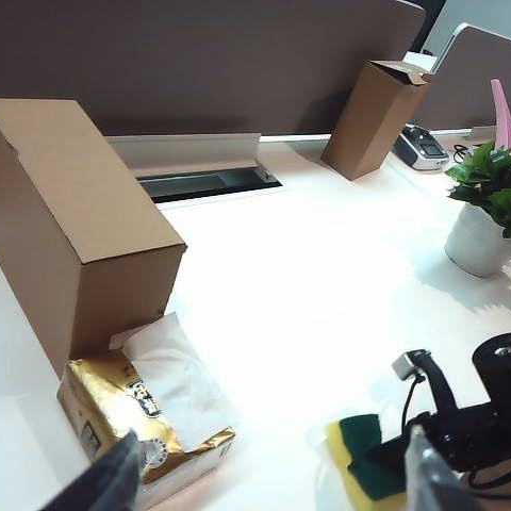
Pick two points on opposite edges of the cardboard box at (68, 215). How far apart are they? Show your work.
Real size ≈ 25.7 cm
Opposite edges: (5, 99), (131, 328)
Size in pixels = √((131 − 5)² + (328 − 99)²) = 261 px
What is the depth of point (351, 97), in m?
1.033
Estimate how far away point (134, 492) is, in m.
0.093
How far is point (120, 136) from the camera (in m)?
0.742
